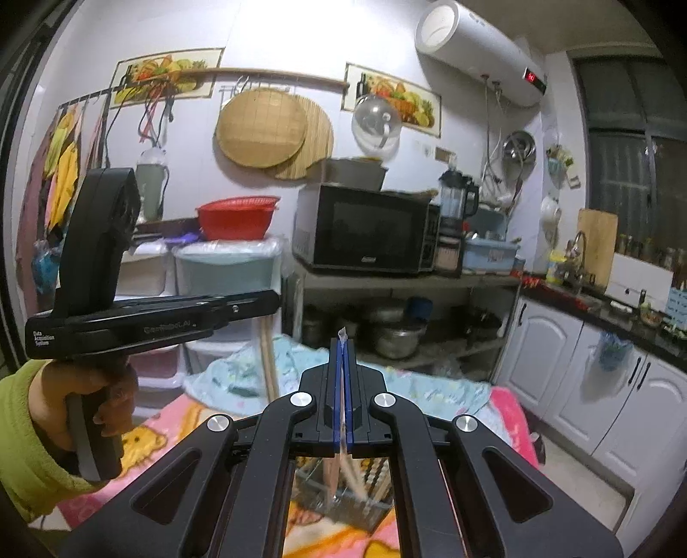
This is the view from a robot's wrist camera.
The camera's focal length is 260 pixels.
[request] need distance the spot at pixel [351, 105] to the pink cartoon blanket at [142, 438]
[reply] About 138.9 cm
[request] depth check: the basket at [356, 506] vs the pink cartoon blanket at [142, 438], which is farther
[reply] The pink cartoon blanket
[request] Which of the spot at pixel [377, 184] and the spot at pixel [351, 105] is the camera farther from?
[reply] The spot at pixel [351, 105]
